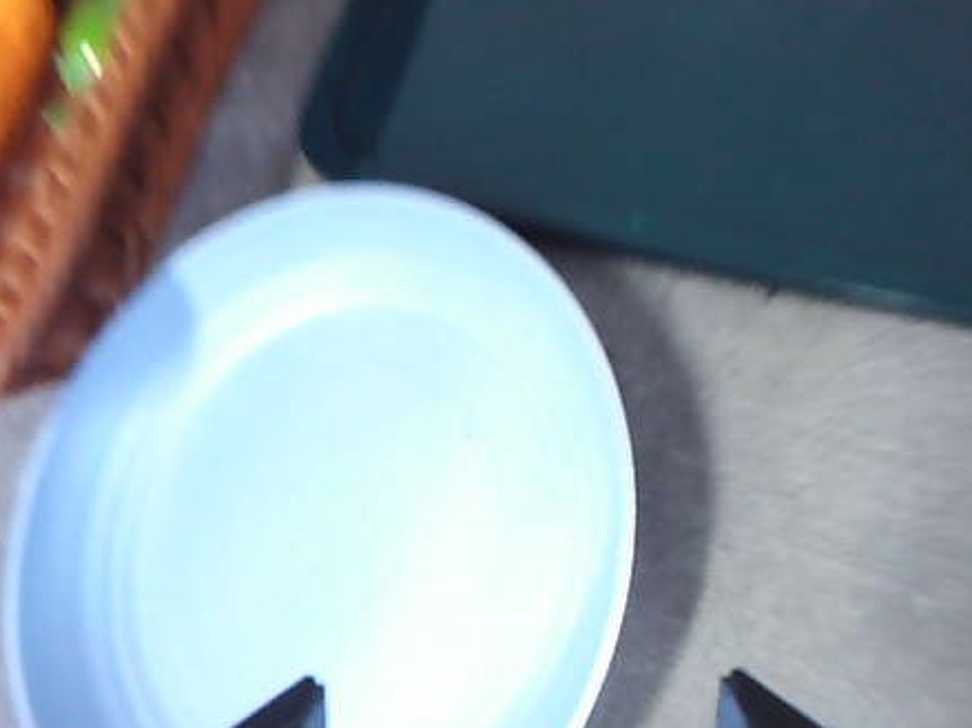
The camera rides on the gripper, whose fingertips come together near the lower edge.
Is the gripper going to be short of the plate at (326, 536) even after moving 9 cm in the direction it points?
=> Yes.
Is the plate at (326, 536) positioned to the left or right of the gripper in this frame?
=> Left, as far as I can tell.
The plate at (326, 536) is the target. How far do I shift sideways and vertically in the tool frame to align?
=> The gripper should go 5.7 cm to the left and 5.3 cm down.
